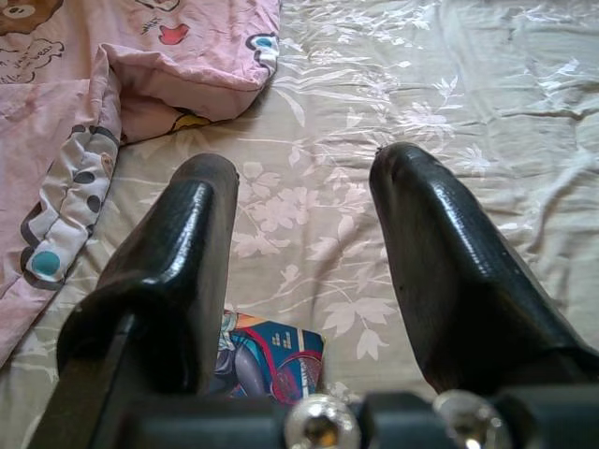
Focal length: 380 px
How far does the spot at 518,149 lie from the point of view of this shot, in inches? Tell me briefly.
Depth: 21.6 inches.

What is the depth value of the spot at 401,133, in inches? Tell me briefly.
It's about 22.4 inches away.

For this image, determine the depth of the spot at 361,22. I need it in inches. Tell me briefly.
Its depth is about 30.4 inches.

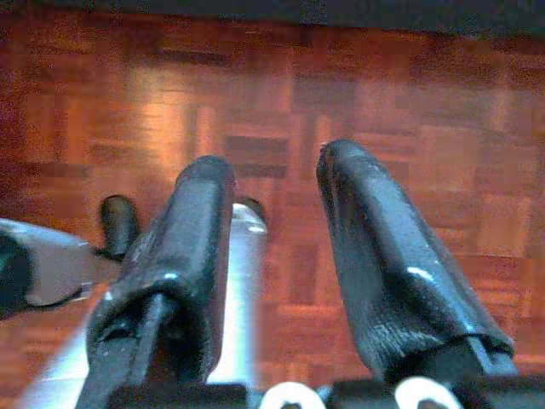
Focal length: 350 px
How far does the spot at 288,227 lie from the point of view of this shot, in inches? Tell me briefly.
Depth: 27.0 inches.

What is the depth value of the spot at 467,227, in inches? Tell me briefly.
It's about 27.9 inches away.

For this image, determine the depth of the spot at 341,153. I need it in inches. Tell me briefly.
Its depth is about 3.3 inches.

